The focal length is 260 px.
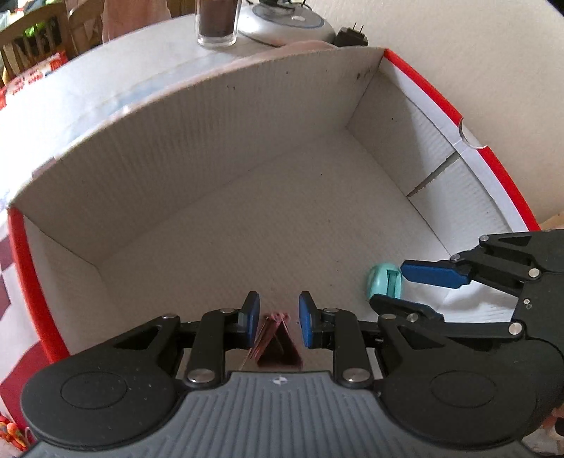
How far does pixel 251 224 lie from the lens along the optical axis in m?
0.21

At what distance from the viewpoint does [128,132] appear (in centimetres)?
11.1

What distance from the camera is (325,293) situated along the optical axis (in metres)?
0.20

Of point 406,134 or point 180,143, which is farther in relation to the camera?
point 406,134

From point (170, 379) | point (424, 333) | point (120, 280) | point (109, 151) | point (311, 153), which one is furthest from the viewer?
point (311, 153)

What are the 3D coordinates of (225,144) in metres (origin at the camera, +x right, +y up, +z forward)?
(-0.037, 0.062, 0.171)

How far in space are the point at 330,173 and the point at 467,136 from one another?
1.130ft

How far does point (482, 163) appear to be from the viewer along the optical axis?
0.511ft

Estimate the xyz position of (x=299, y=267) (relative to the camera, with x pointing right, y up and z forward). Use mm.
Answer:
(15, -25, 199)

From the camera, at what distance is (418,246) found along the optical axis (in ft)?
0.75

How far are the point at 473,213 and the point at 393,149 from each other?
9.7 centimetres

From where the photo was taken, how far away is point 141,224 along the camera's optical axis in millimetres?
169

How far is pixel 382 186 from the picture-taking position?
246 millimetres

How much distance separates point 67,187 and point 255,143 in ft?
0.45

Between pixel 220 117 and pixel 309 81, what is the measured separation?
7.5cm

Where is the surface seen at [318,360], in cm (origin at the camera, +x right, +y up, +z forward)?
(2.8, -9.0, 17.2)

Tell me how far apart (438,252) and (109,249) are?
289 mm

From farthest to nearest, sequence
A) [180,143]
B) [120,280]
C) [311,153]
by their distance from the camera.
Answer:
[311,153] → [120,280] → [180,143]

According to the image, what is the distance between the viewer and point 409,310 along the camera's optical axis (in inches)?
5.57

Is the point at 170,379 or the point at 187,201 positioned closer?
the point at 170,379

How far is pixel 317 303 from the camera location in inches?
7.51

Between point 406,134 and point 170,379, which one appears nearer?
point 170,379

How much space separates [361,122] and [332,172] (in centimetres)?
6.4
